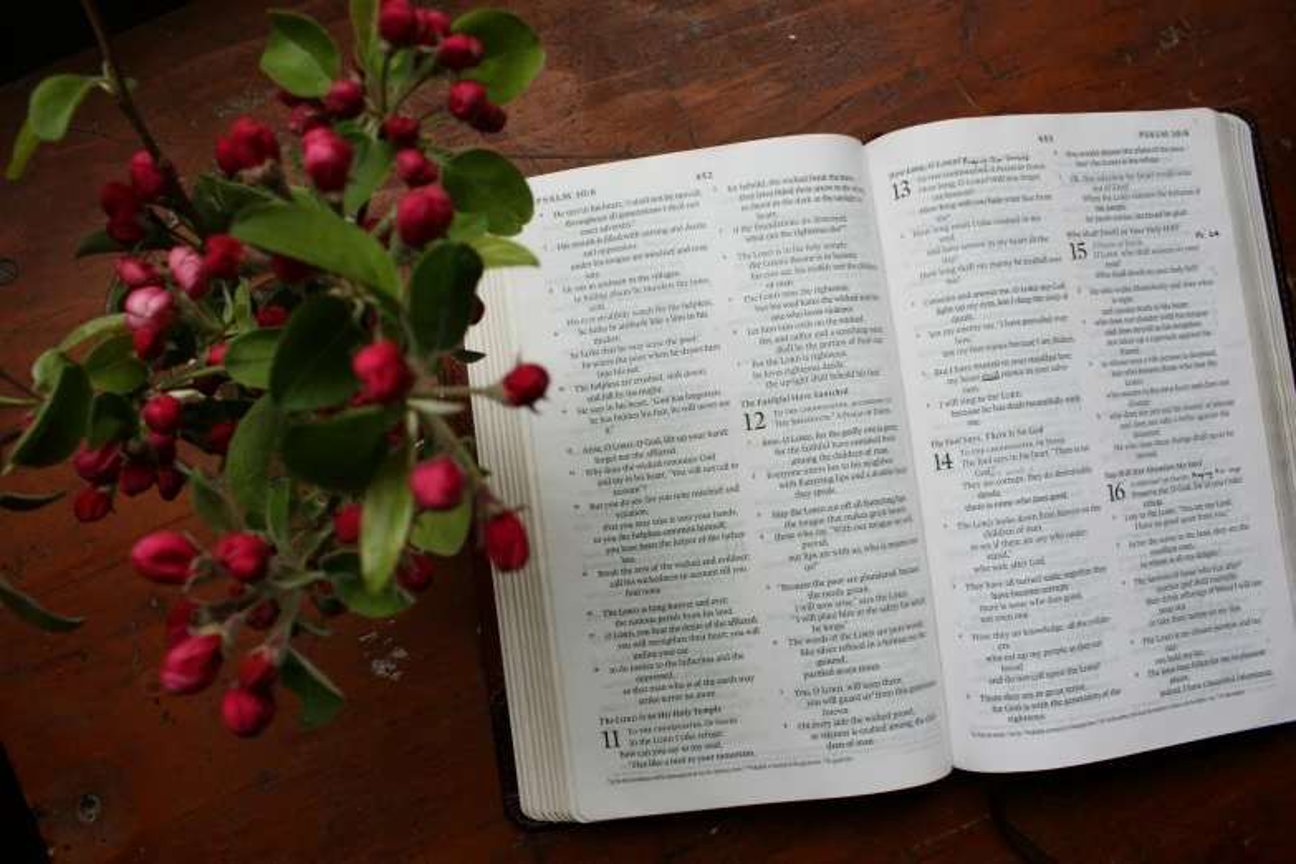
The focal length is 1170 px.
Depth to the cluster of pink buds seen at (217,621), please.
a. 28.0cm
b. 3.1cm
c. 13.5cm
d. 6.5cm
a.
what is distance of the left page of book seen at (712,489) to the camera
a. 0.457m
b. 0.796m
a.
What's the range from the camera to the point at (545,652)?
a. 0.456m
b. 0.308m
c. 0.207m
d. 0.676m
a.
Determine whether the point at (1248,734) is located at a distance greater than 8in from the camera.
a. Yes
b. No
a.
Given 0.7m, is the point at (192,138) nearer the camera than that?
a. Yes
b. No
a.
